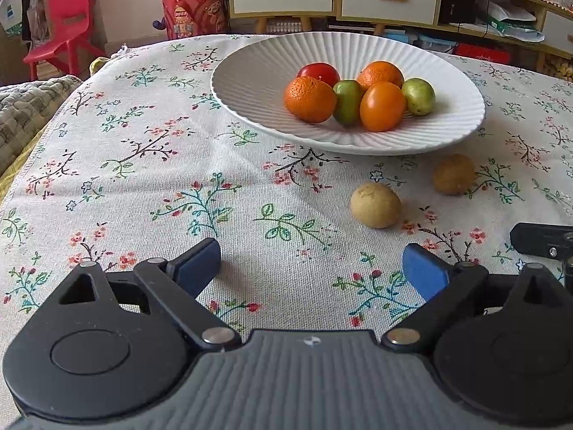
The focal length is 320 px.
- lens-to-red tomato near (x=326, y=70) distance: 24.5 cm
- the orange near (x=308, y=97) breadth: 3.6 cm
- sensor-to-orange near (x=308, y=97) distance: 20.4 cm
